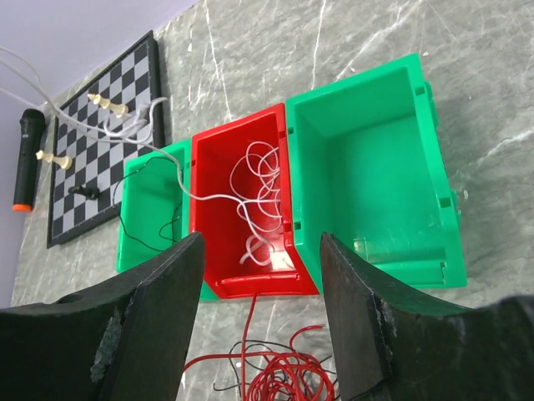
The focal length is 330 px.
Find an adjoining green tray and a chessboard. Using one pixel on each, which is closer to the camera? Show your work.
Adjoining green tray: pixel (370, 184), depth ~ 33.0 cm
Chessboard: pixel (128, 83), depth ~ 58.4 cm
Depths: 33.0 < 58.4
Closer to the camera: adjoining green tray
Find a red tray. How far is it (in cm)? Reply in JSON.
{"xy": [219, 146], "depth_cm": 37.2}
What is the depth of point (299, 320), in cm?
34.0
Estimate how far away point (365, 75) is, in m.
0.275
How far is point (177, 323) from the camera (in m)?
0.107
